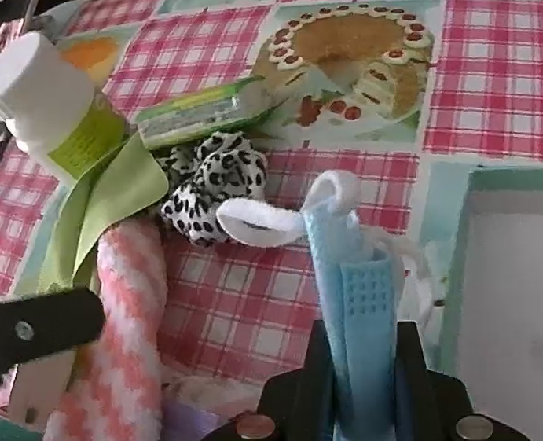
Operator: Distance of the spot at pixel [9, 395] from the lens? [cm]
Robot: The camera is 18.1 cm from the spot at pixel [9, 395].
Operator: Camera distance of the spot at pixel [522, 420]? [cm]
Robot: Roughly 15.0 cm from the viewpoint.
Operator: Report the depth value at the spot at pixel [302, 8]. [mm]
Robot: Depth: 317 mm.
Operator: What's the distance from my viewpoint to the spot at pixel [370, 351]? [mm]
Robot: Maybe 96 mm.
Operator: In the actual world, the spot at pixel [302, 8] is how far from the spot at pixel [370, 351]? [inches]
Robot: I'd say 11.1 in.
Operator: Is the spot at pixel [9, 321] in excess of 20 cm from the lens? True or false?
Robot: false
